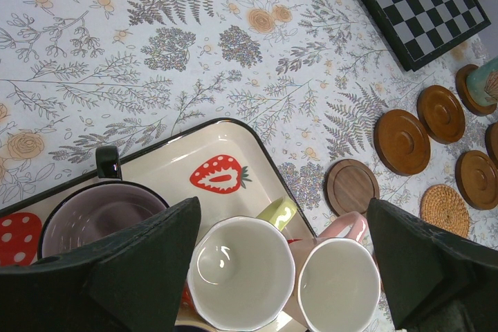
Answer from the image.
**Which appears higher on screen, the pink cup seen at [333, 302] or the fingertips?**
The fingertips

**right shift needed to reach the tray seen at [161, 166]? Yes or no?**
No

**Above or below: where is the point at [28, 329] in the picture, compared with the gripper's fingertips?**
Below

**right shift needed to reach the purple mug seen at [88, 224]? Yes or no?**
No

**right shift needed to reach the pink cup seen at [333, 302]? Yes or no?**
Yes

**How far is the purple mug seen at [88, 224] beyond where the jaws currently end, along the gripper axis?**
2.2 inches

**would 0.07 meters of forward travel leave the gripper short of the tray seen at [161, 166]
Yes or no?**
Yes

